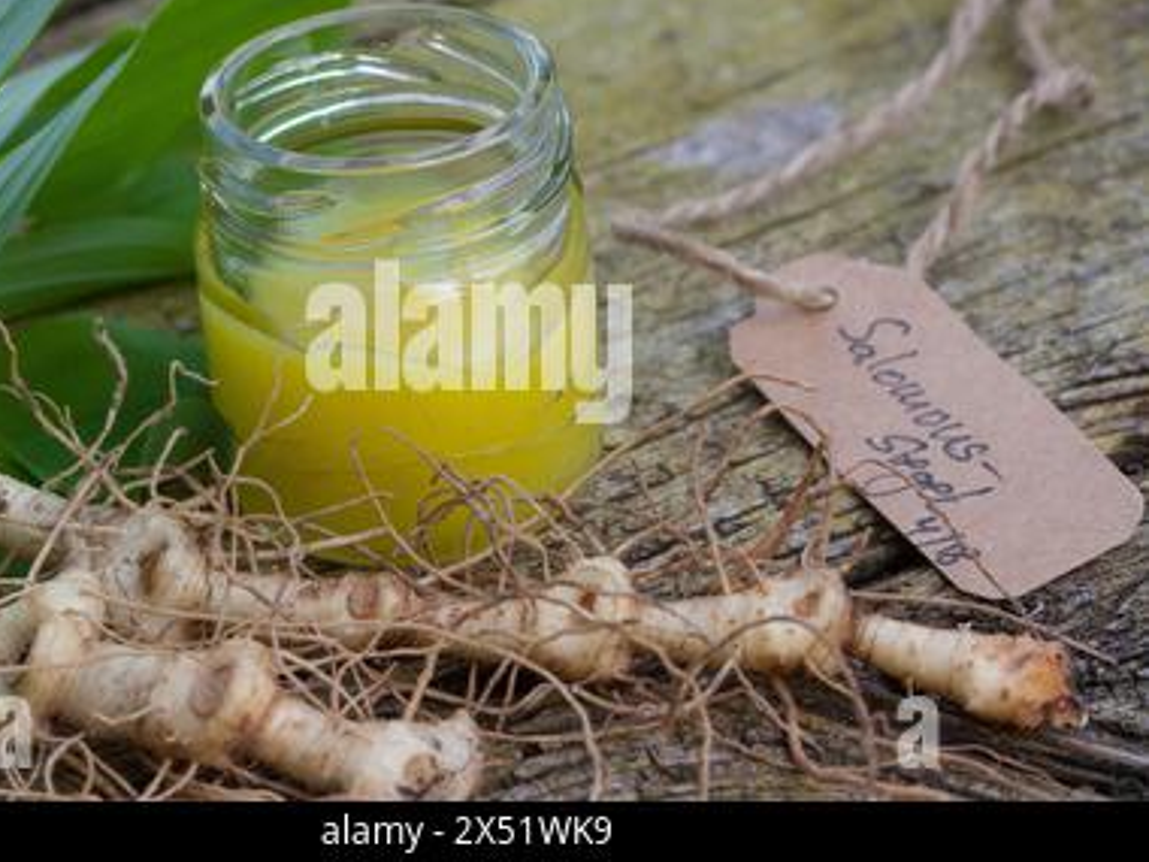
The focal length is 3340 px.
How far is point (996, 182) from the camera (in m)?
0.457
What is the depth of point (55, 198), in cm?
44.0
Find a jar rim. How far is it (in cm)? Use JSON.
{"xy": [373, 16], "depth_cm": 39.7}
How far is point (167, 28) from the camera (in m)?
0.415
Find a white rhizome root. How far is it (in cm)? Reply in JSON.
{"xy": [240, 700], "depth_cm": 34.3}
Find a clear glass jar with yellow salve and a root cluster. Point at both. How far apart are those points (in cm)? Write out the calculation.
Clear glass jar with yellow salve: pixel (397, 267), depth ~ 37.0 cm
Root cluster: pixel (403, 642), depth ~ 36.8 cm
Gap across the image ~ 4.1 cm
Depth gap = 37.0 - 36.8 = 0.2 cm
Distance = sqrt(gap across the image**2 + depth gap**2) = sqrt(4.1**2 + 0.2**2) = 4.1 cm
